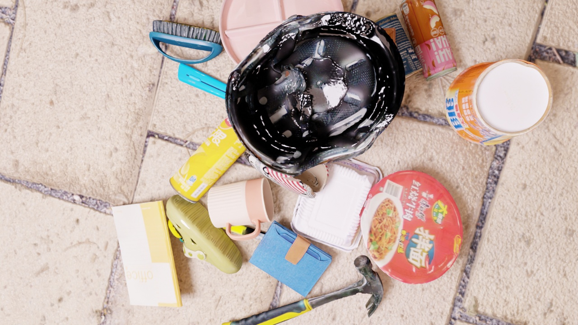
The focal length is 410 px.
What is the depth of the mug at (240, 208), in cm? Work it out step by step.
Edge pixels: (207, 208), (273, 208)
Actual span ≈ 12.3 cm
Span in the image = 273 − 207 = 66 px
Depth = focal length × actual span ÷ span in the image = 410 × 12.3 ÷ 66 = 76.4 cm
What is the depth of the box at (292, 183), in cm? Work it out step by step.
Edge pixels: (246, 159), (328, 174)
Actual span ≈ 15.1 cm
Span in the image = √((328 − 246)² + (174 − 159)²) = 83 px
Depth = focal length × actual span ÷ span in the image = 410 × 15.1 ÷ 83 = 74.6 cm
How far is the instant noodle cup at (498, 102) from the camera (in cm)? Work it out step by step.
Edge pixels: (445, 102), (552, 102)
Actual span ≈ 18.1 cm
Span in the image = 552 − 445 = 107 px
Depth = focal length × actual span ÷ span in the image = 410 × 18.1 ÷ 107 = 69.4 cm
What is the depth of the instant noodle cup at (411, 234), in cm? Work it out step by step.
Edge pixels: (411, 170), (411, 284)
Actual span ≈ 20.0 cm
Span in the image = 284 − 170 = 114 px
Depth = focal length × actual span ÷ span in the image = 410 × 20.0 ÷ 114 = 71.9 cm
